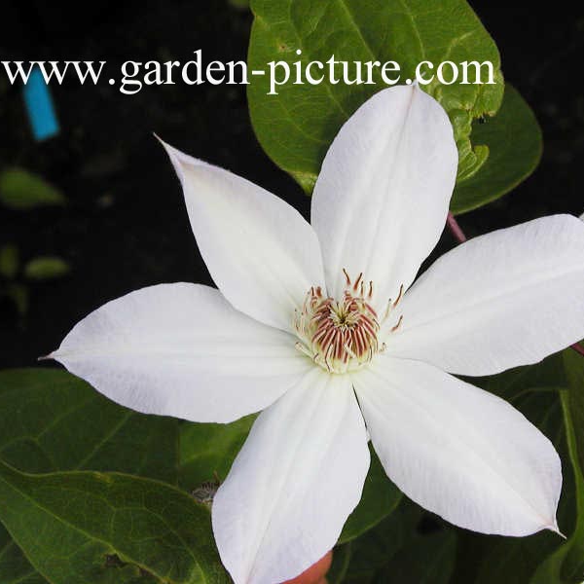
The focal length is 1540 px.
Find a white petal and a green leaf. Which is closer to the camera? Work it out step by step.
White petal: pixel (182, 355), depth ≈ 38.2 cm
Green leaf: pixel (229, 441), depth ≈ 44.1 cm
Depths: 38.2 < 44.1
Closer: white petal
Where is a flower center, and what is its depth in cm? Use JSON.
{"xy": [342, 327], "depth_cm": 38.8}
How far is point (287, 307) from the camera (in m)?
0.405
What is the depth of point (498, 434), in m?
0.377
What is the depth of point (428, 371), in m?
0.391
